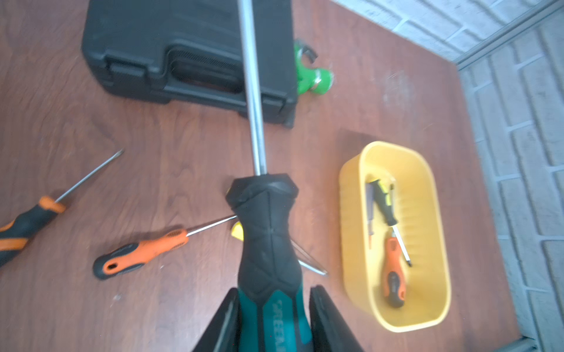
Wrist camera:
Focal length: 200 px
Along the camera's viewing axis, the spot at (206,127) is 27.6 cm out.
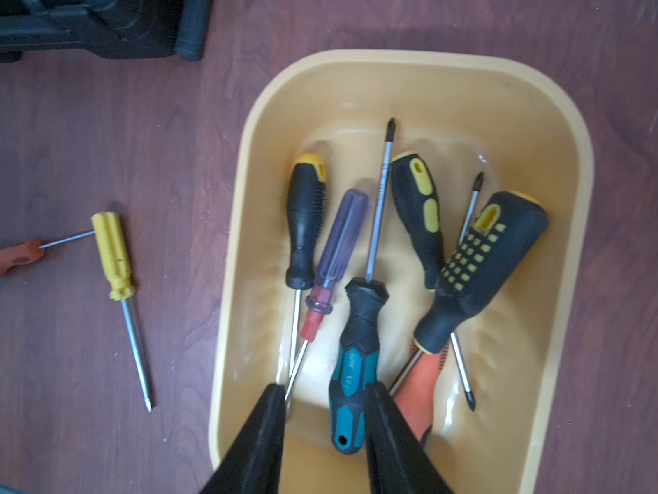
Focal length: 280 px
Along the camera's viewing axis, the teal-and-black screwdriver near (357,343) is 17.7 cm out.
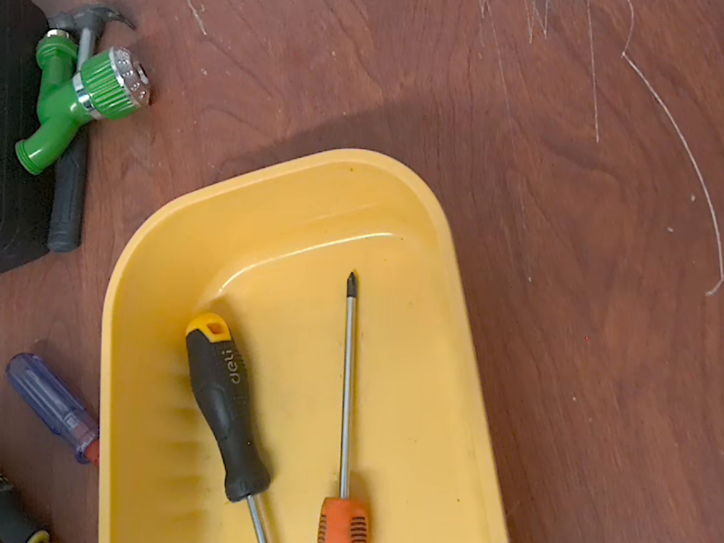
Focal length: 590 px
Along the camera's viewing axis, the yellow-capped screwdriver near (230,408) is 29.2 cm out.
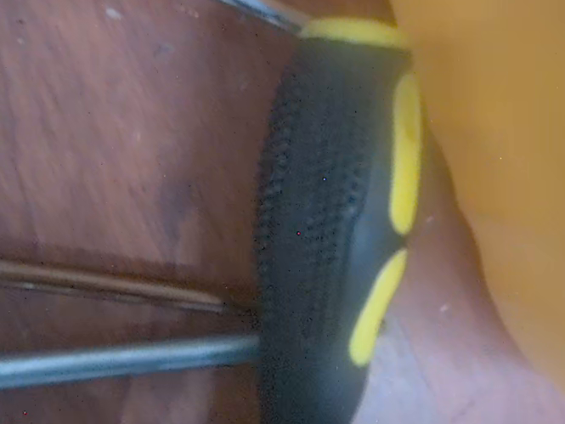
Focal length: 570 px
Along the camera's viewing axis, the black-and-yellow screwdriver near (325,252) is 8.8 cm out.
